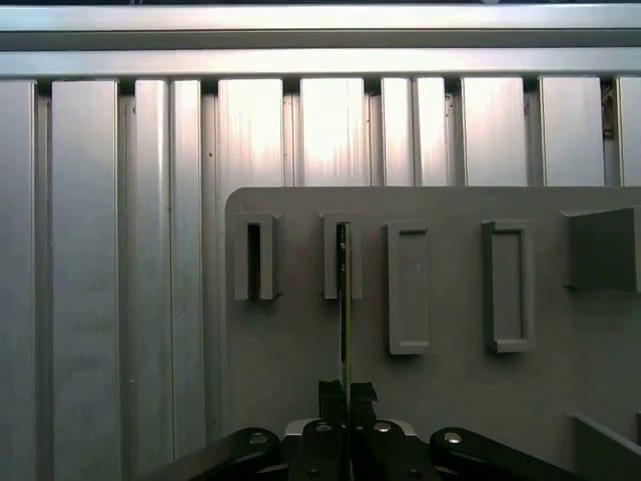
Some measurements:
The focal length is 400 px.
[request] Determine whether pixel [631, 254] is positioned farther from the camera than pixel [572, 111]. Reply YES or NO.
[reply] NO
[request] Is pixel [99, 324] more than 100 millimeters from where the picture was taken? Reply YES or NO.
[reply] YES
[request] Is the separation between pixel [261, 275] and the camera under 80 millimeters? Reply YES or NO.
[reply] NO
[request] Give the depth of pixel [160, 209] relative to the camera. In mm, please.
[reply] approx. 191 millimeters
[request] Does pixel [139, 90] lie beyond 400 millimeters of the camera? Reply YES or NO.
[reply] NO
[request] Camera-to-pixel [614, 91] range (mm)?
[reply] approx. 199 millimeters
